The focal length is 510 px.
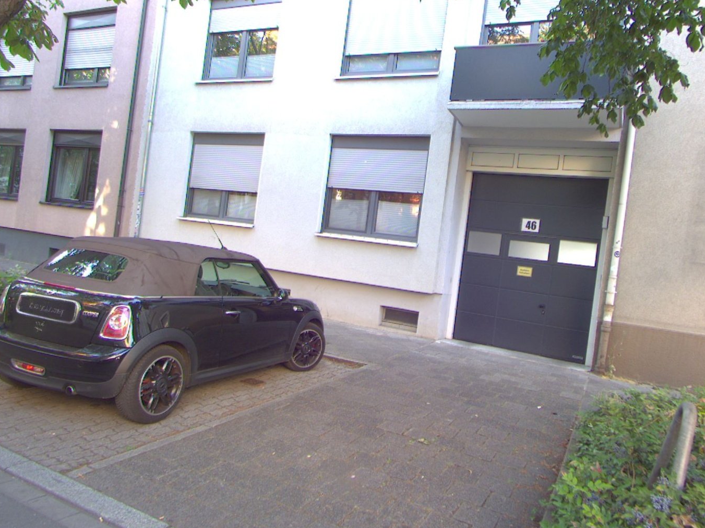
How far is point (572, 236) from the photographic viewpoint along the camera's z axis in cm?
857

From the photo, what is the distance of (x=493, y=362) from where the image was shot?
7.76 meters

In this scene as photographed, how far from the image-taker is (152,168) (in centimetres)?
1246

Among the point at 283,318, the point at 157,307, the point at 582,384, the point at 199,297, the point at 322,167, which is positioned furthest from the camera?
the point at 322,167

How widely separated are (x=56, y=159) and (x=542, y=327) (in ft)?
43.5

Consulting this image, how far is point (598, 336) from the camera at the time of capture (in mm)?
7679

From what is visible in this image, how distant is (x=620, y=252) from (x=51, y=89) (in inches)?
576

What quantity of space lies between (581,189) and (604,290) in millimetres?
1814

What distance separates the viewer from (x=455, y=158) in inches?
354

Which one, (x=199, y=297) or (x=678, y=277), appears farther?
(x=678, y=277)

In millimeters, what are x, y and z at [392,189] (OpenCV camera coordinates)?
(753, -1331, 9548)

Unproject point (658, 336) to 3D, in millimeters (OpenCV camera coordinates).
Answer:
(4526, 1038, 7312)

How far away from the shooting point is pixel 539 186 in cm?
890

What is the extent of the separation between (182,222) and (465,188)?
6440 millimetres

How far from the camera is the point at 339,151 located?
10.2m

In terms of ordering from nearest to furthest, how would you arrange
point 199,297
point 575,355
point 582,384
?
point 199,297
point 582,384
point 575,355

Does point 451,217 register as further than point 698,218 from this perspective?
Yes

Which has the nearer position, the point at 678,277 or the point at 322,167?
the point at 678,277

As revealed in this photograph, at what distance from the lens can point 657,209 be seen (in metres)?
7.42

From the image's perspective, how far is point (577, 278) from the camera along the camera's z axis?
27.9 feet

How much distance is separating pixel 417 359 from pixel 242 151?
628 cm

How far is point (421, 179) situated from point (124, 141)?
781 centimetres

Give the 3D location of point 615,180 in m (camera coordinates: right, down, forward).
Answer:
(4.34, -1.32, 8.20)
